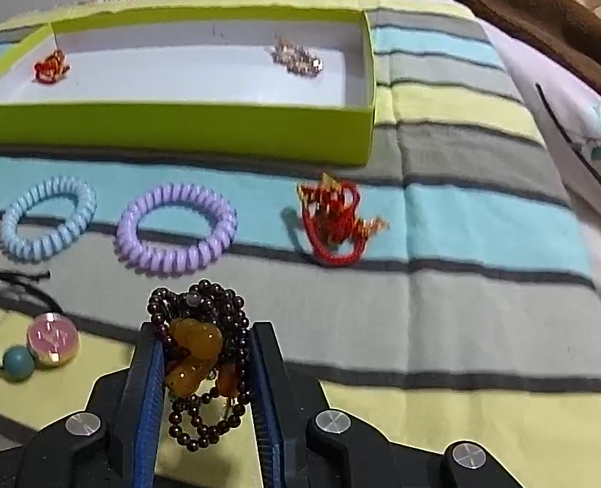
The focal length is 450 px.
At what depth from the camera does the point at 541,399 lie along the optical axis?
14.4cm

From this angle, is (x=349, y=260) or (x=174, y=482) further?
(x=349, y=260)

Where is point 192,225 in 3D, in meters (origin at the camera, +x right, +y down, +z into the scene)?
(-0.050, -0.008, 0.202)

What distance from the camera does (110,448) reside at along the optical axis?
0.070m

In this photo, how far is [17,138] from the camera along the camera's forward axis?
24.1 cm

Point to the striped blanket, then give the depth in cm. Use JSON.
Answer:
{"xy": [462, 290], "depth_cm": 17.8}

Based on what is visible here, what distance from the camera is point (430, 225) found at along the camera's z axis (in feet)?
0.661

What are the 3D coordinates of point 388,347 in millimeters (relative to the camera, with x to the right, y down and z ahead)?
(34, 38, 163)

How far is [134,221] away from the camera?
7.74 inches

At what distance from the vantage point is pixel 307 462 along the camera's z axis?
7.5cm

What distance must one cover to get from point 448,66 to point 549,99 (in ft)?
0.505

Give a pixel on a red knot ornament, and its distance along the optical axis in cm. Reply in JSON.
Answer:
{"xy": [334, 220], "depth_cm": 19.0}

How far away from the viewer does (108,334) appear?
0.162 meters

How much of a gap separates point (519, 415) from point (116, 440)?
13.6cm

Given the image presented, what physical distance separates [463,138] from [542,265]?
92mm

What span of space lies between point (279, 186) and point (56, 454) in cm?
17.3

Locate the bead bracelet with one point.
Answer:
[202, 348]

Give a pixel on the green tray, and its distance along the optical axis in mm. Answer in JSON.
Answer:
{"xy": [162, 132], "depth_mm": 227}

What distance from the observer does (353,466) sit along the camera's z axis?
0.070m

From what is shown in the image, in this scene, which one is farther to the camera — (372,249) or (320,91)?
(320,91)
